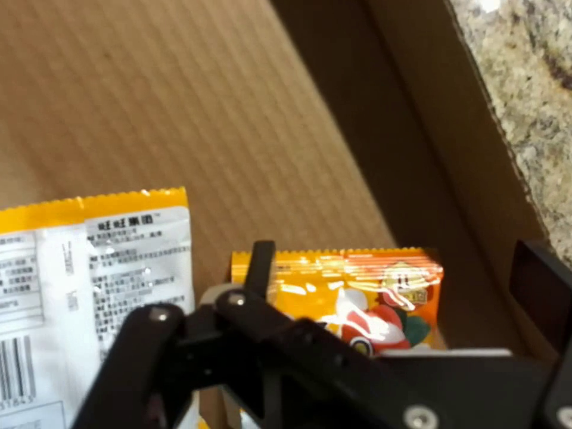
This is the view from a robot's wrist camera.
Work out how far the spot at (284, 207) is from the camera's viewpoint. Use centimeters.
18.1 centimeters
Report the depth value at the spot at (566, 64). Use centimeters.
21.1 centimeters
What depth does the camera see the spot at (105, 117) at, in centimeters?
16.2 centimeters
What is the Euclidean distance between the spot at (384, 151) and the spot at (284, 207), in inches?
2.0 inches
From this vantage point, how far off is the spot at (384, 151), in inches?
7.4 inches
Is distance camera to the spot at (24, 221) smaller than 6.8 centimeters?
no
